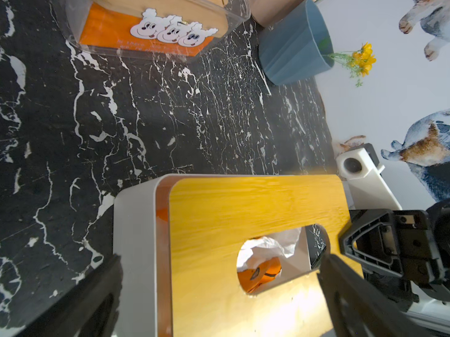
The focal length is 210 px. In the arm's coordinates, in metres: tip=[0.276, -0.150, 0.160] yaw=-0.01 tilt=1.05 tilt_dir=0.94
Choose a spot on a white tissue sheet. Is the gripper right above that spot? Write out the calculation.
White tissue sheet: pixel (271, 246)
Spot straight below the gripper: (175, 255)
Gap right in the image ≈ 0.094 m
Gap up in the image ≈ -0.002 m
Image right, in the arm's axes = (cos(yaw), sin(yaw)) = (cos(-0.01), sin(-0.01)) = (1.000, -0.010)
Image up, in the arm's axes = (-sin(yaw), cos(yaw)) = (0.010, 1.000)
Move = gap right * image right + gap up * image up = 0.094 * (1.000, -0.010) + (-0.002) * (0.010, 1.000) = (0.094, -0.003) m
Goal = tip + move = (0.276, -0.150) + (0.094, -0.003) = (0.370, -0.153) m
Distance to move = sqrt(0.094^2 + (-0.003)^2) = 0.094 m
Lined up (within 0.02 m)? 0.094 >= 0.02, so no
